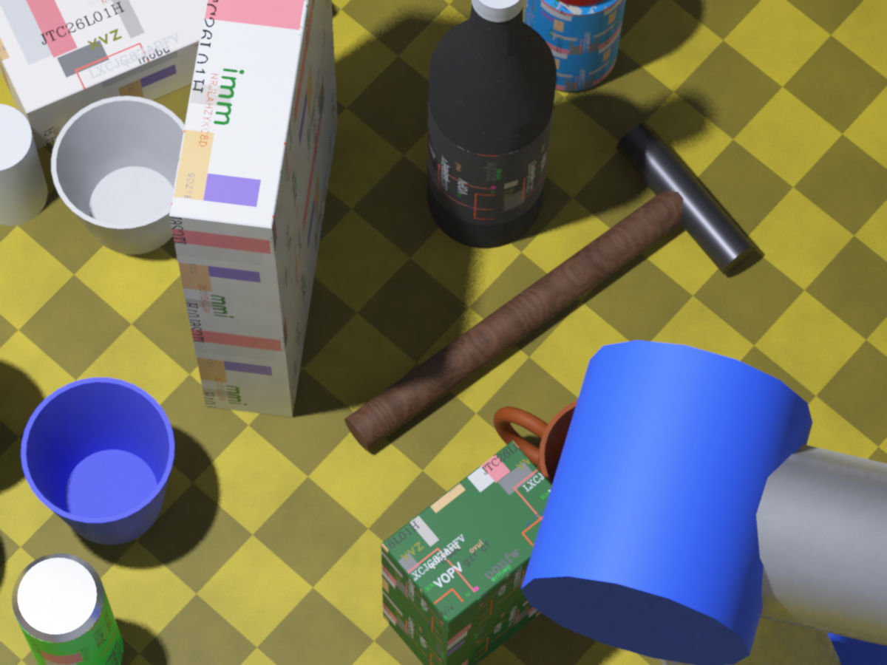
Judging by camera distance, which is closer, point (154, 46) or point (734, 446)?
point (734, 446)

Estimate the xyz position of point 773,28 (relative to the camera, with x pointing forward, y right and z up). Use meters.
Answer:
(1.985, 0.221, 0.203)

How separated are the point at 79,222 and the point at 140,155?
0.193 ft

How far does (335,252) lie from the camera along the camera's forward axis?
192.5cm

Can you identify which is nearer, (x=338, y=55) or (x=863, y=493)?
(x=863, y=493)

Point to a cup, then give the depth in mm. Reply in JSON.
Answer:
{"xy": [120, 171], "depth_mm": 1939}

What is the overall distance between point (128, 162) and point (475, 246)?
0.233 meters

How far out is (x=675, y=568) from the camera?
1255mm

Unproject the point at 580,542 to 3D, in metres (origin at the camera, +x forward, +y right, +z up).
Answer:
(1.269, 0.059, -0.090)

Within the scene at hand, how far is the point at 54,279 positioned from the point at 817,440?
19.69 inches

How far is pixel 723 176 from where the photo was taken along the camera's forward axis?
1.947 metres

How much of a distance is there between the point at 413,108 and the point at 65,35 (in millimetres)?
233

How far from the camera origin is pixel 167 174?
1932 mm

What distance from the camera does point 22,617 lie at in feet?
5.581

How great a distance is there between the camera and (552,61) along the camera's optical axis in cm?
176.3

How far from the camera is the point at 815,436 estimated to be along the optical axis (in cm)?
188.6

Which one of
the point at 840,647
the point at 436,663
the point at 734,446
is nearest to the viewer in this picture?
the point at 734,446

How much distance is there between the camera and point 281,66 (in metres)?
1.621
